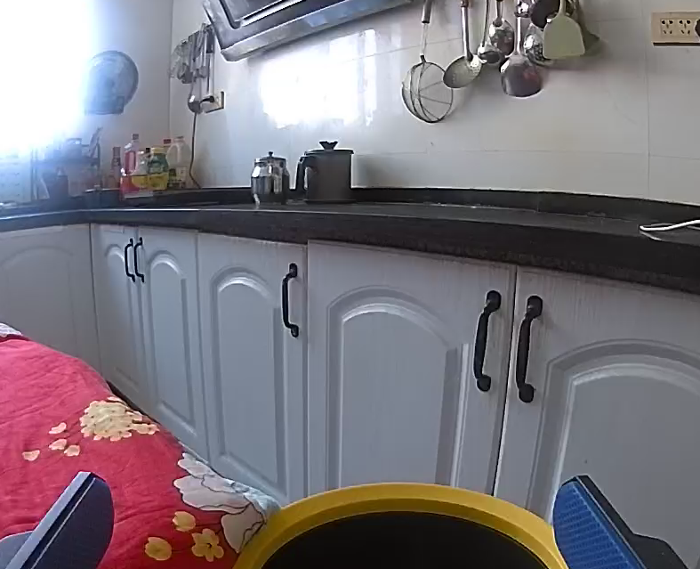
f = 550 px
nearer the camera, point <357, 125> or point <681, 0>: point <681, 0>
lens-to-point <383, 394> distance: 808 mm
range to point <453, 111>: 1316 mm
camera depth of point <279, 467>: 1048 mm
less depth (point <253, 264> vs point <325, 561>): point <325, 561>
